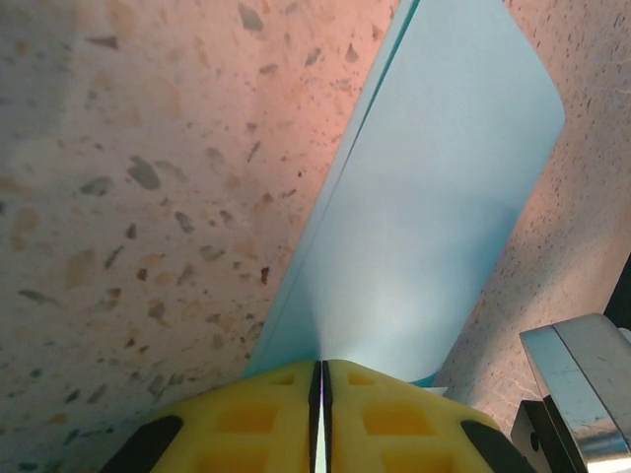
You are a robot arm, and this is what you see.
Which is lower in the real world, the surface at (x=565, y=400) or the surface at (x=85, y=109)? The surface at (x=85, y=109)
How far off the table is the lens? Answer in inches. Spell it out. Two inches
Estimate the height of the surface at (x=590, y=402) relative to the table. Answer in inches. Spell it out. Two inches
